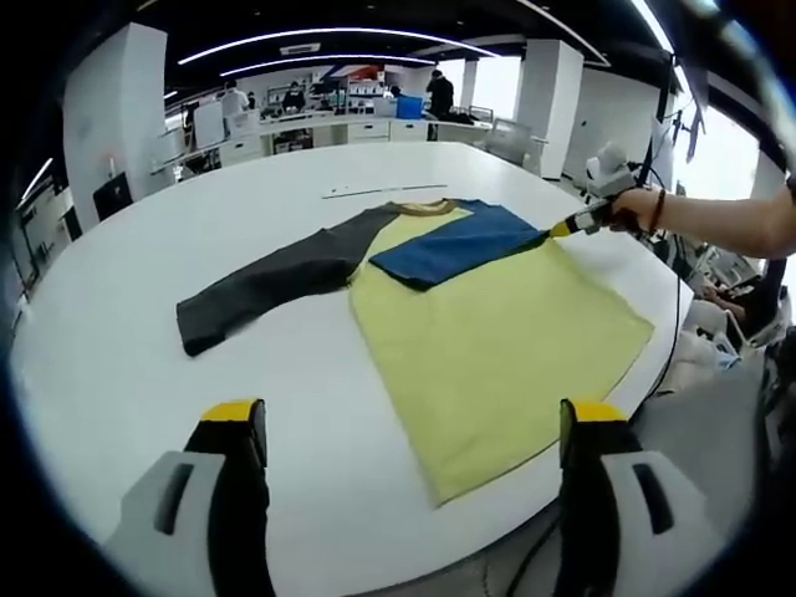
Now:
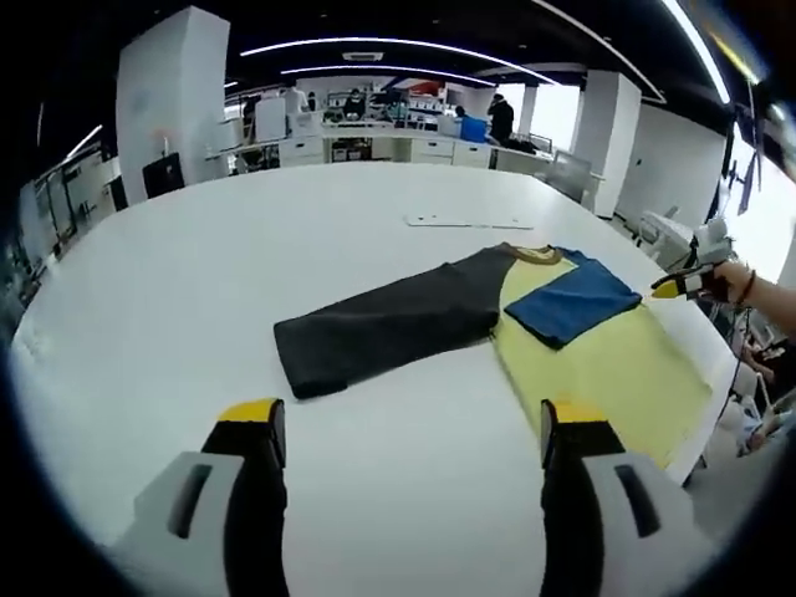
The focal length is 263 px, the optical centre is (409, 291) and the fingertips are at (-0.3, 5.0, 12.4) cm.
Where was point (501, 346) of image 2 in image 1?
[355, 293]
